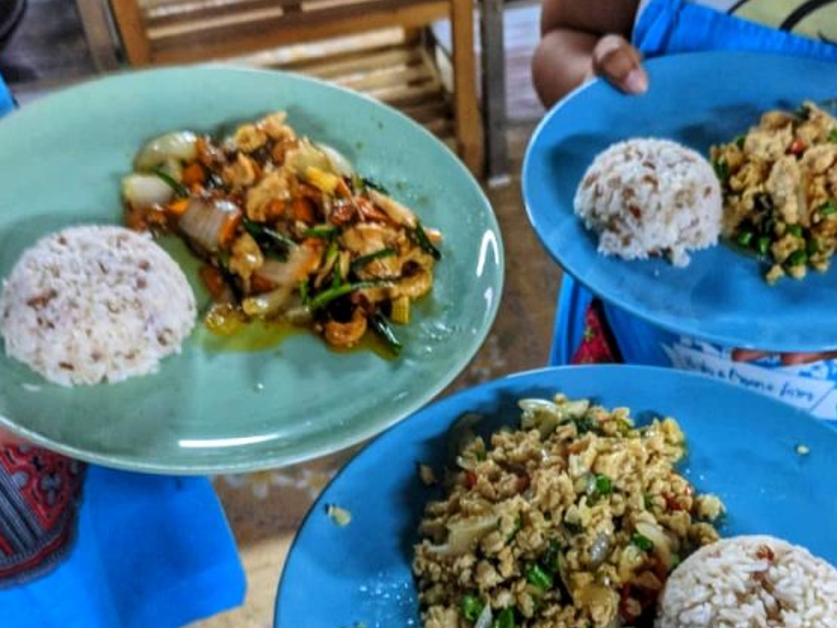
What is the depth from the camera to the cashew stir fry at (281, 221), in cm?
54.5
